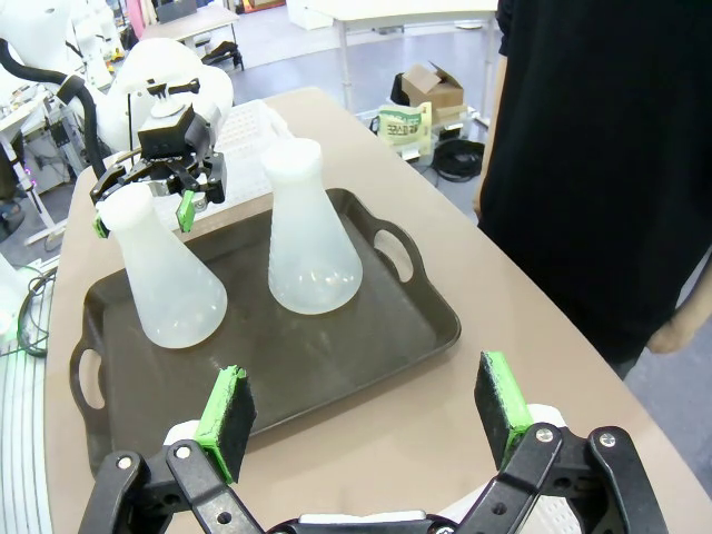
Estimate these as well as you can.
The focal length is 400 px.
How much distance separates the camera from the spot at pixel 654,431, in millimeters? Format: JSON
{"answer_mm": 300}
What's nearer the camera in this picture, the spot at pixel 76,235 or the spot at pixel 21,130? Format: JSON
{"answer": "spot at pixel 76,235"}
which of the spot at pixel 317,71 and the spot at pixel 416,221 does the camera see from farther away
Format: JSON
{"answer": "spot at pixel 317,71"}
From this vantage point, how far off is the spot at pixel 375,65, in millimeters? Format: JSON
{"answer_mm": 3583}
